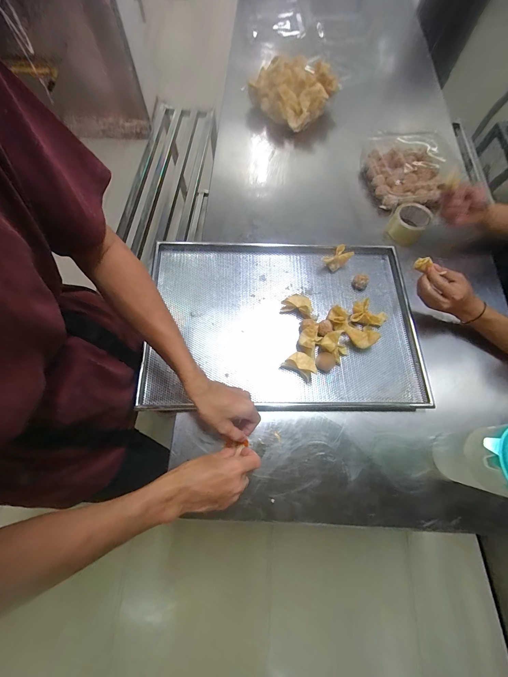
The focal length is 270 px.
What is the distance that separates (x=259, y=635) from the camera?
160.3 centimetres

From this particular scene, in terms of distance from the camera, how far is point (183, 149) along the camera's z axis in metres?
1.617

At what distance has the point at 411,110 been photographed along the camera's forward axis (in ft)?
3.888

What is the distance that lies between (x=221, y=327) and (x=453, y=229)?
0.748 metres

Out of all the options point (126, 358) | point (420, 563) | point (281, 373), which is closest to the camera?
point (126, 358)

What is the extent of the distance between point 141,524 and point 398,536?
6.756 feet

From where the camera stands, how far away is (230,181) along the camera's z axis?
885 millimetres

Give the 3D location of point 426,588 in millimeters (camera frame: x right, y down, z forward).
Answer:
(986, 1427, 1546)

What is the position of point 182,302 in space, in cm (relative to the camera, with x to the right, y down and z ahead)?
(-17.0, -8.6, 64.1)

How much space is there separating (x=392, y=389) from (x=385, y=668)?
5.769 feet

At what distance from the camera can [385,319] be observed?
2.153ft

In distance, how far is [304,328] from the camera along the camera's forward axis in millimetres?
621

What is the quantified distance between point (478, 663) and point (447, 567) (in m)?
0.358

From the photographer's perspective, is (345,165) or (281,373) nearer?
(281,373)

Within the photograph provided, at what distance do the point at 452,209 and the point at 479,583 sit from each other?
193.7 centimetres

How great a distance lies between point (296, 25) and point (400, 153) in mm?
902

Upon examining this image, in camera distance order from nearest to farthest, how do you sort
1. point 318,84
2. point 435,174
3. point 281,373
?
point 281,373 < point 435,174 < point 318,84

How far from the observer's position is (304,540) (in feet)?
6.505

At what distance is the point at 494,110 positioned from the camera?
152.2 cm

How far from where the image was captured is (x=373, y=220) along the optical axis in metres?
0.781

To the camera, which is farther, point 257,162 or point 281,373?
point 257,162

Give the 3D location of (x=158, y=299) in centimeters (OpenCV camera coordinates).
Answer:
(-14.6, -5.9, 41.5)

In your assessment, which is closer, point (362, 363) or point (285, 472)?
point (285, 472)
